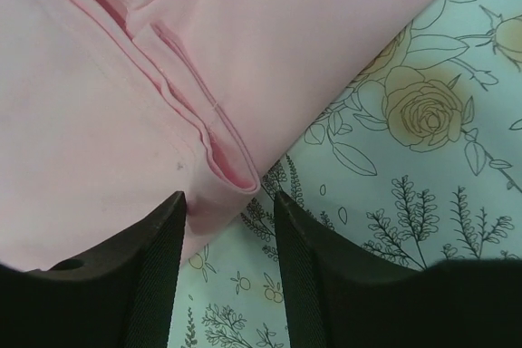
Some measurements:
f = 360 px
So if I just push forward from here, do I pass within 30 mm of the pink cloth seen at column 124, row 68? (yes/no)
no
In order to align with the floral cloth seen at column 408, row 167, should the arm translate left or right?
right
